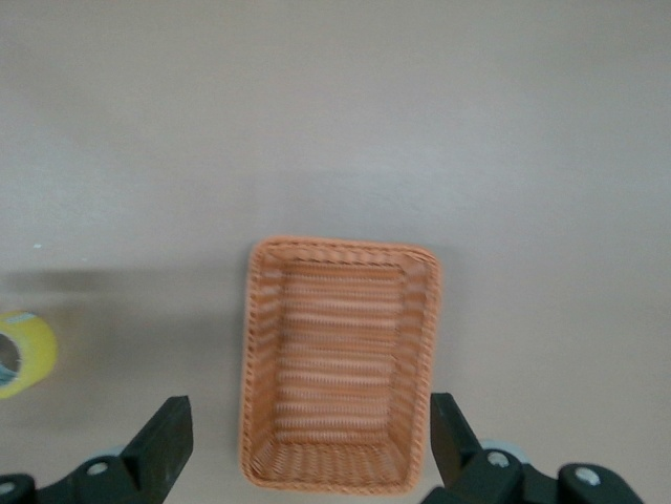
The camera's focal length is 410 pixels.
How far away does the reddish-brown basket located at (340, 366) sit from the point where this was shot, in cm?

57.3 centimetres

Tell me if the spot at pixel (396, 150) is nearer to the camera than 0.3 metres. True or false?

False

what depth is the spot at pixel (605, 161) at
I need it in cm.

55.5 centimetres

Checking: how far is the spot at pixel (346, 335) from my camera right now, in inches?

22.4 inches

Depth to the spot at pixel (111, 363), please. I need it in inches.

22.6 inches

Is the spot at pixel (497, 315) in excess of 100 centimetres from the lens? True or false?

False

